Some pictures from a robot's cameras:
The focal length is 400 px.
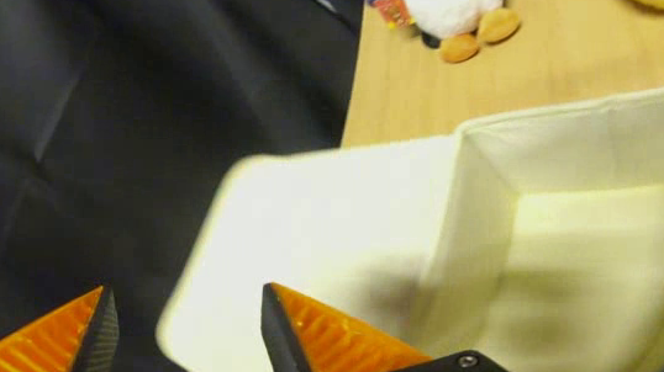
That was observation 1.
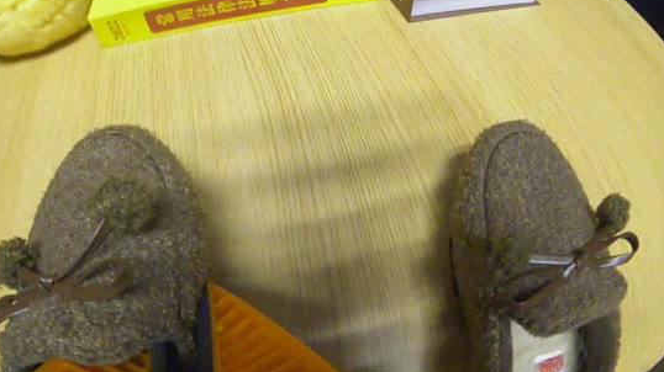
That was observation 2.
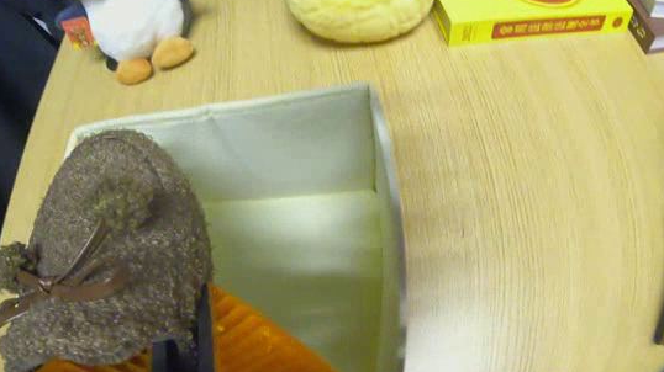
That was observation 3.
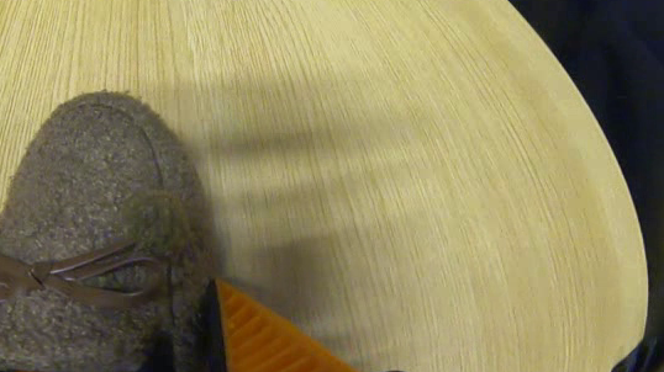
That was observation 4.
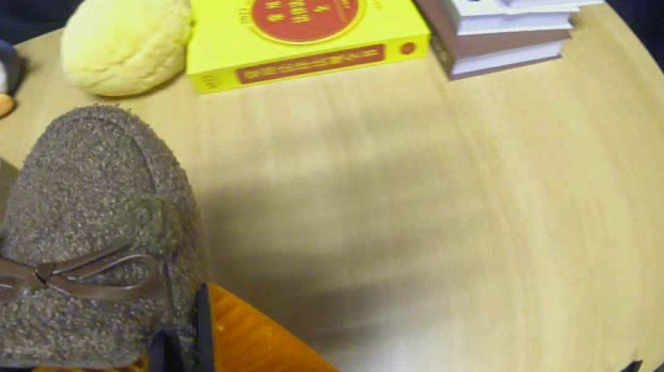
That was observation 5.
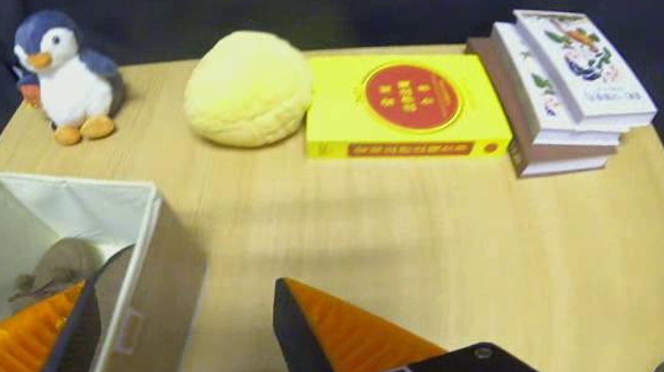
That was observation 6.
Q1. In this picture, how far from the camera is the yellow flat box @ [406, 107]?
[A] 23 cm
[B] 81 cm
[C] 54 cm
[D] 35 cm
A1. [C]

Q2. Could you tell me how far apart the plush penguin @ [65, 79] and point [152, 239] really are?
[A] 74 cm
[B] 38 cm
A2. [B]

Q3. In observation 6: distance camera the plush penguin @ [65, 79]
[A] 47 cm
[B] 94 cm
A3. [A]

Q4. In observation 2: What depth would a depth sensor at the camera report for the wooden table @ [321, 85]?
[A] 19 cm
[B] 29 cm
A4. [B]

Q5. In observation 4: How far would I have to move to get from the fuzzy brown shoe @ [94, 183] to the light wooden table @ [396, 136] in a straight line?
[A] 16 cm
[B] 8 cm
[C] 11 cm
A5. [A]

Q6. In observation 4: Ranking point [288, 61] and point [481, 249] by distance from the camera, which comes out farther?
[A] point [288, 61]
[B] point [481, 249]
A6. [A]

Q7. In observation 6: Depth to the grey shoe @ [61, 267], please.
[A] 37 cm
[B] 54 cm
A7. [A]

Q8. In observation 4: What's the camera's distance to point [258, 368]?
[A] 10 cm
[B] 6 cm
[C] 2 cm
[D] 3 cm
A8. [A]

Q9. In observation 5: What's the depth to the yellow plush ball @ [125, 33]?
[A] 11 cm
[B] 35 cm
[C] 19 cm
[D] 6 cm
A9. [B]

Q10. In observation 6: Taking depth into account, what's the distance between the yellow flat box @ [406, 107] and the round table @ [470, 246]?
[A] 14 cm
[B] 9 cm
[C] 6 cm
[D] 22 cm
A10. [D]

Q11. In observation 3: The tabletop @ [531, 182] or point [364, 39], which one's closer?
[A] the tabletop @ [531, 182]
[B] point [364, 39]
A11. [A]

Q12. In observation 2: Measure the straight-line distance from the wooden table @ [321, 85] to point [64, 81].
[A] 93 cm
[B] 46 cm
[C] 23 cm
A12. [C]

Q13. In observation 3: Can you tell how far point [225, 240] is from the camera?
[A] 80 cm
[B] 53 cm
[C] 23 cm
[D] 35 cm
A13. [D]

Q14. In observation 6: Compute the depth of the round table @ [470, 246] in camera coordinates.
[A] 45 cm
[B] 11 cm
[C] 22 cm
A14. [A]

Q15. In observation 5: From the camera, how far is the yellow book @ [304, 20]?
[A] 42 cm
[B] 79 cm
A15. [A]

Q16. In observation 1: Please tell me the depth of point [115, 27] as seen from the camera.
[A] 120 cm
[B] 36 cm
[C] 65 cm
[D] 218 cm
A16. [C]

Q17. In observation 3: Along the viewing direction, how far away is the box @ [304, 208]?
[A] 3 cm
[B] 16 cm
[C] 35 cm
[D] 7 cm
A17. [C]

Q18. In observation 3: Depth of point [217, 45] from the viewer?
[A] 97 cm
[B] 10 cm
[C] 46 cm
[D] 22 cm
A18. [C]

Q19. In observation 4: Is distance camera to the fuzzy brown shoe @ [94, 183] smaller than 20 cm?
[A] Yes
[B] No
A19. [A]

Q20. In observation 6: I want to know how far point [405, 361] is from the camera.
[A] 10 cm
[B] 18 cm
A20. [A]

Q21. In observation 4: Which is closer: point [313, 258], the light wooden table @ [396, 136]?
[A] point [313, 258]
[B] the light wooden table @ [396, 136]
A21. [A]

